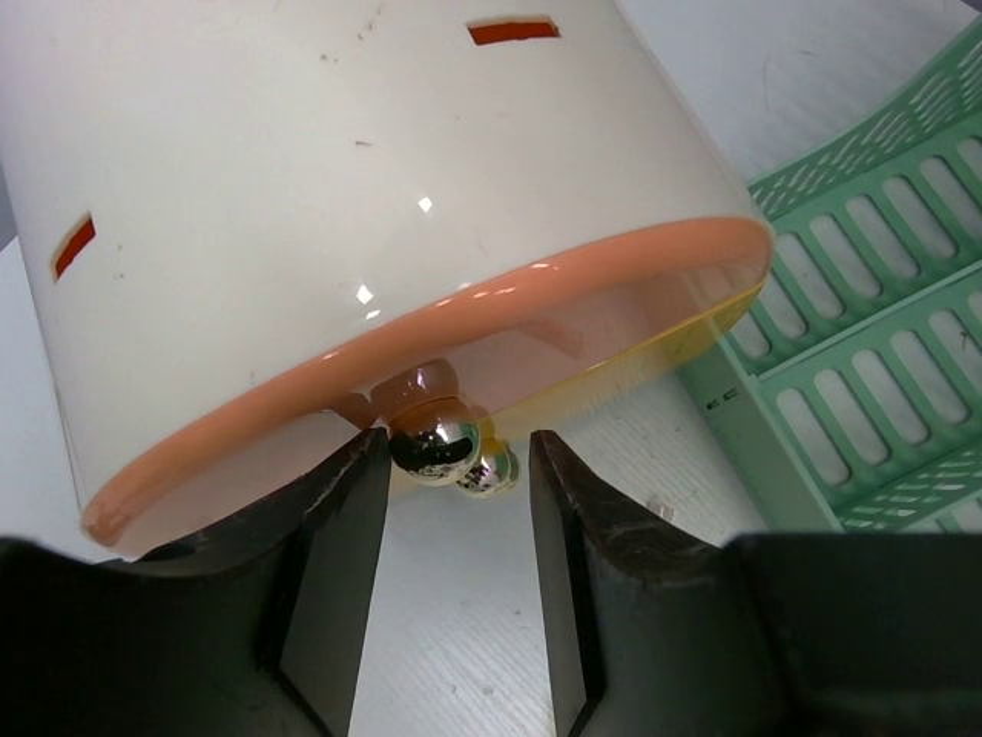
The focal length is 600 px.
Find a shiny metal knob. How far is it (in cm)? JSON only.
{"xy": [434, 438], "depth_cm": 15.2}
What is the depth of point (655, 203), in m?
0.133
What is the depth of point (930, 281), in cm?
34.0
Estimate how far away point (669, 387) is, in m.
0.353
